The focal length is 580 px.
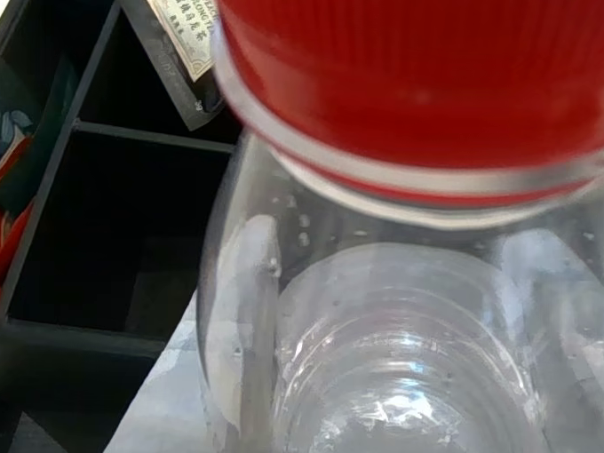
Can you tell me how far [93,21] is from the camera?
0.897ft

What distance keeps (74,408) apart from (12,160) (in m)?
0.10

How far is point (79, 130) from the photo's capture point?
222mm

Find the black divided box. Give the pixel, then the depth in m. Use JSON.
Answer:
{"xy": [35, 200], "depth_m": 0.204}

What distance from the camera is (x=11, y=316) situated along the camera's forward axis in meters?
0.18

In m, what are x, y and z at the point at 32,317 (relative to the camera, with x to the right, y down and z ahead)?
(-0.087, 0.030, 0.193)

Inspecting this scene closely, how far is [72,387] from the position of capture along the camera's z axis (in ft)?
0.70

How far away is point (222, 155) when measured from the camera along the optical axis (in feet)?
0.75

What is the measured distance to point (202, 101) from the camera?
0.26 m

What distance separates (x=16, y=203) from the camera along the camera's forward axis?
0.22 m

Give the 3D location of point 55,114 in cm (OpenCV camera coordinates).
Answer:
(-9.9, -4.5, 24.5)

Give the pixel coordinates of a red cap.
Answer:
(462, 33)

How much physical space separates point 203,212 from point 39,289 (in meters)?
0.08

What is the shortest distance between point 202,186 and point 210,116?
0.03m

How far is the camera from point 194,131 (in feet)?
0.84
